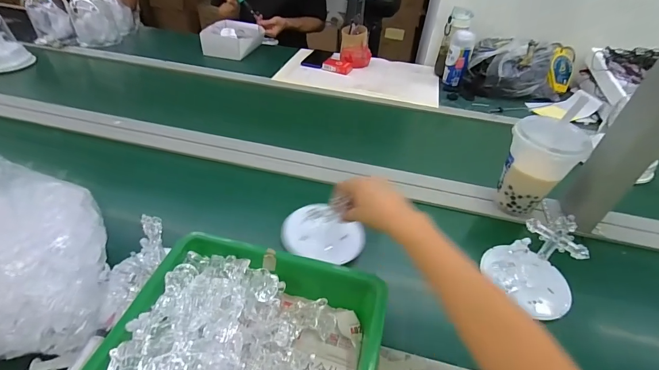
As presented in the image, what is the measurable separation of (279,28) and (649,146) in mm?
1235

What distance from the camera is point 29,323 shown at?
1.184ft

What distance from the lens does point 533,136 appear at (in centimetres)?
56.8

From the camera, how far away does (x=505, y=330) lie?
0.252 m

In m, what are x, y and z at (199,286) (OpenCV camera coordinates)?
(-0.151, 0.118, 0.383)

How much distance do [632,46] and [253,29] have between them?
3.975ft

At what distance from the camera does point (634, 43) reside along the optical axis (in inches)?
39.14

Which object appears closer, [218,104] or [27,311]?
[27,311]

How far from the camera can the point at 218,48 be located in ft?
3.557

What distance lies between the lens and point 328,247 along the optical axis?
0.525 m

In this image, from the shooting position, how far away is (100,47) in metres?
1.083

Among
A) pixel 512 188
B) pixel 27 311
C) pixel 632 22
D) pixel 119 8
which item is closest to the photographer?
pixel 27 311

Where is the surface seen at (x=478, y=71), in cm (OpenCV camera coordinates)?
(45.7, -34.9, 101.2)

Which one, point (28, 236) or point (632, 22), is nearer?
point (28, 236)

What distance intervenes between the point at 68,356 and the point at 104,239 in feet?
0.476

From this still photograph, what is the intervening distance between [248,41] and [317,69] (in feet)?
0.822

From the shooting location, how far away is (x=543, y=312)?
49.0cm

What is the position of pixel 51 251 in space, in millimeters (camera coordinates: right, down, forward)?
(-323, 78, 382)

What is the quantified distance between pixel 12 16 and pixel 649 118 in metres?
1.691

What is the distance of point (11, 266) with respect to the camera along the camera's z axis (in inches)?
14.03

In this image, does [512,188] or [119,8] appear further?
[119,8]

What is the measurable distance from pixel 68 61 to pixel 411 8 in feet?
7.383

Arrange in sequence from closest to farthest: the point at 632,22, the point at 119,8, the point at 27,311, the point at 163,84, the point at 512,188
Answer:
the point at 27,311
the point at 512,188
the point at 632,22
the point at 119,8
the point at 163,84
